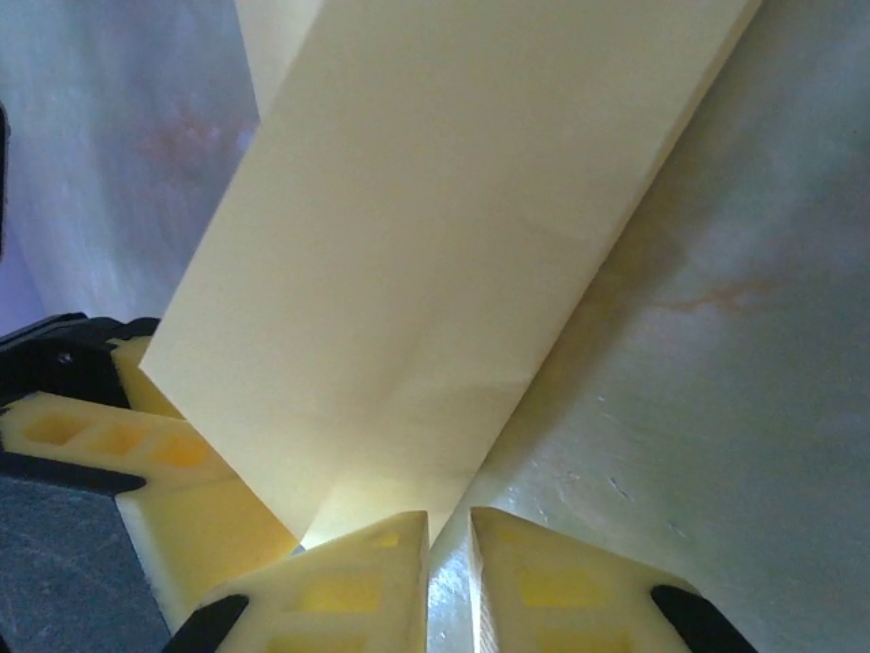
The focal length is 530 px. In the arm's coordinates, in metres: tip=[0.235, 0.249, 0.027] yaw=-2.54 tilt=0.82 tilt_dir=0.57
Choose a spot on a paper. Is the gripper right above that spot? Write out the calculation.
Paper: pixel (451, 162)
Where the gripper would land: (503, 494)
Gap right in the image: about 0.003 m
Gap up in the image: about 0.062 m
Image right, in the arm's axes = (cos(yaw), sin(yaw)) = (cos(-2.54), sin(-2.54)) = (-0.824, -0.566)
Image up, in the arm's axes = (-sin(yaw), cos(yaw)) = (0.566, -0.824)
Move = gap right * image right + gap up * image up = 0.003 * (-0.824, -0.566) + 0.062 * (0.566, -0.824) = (0.033, -0.053) m
Target = tip + move = (0.235, 0.249) + (0.033, -0.053) = (0.268, 0.196) m
Length of the move = sqrt(0.033^2 + (-0.053)^2) = 0.062 m
Lined up (within 0.02 m)? 0.062 >= 0.02, so no
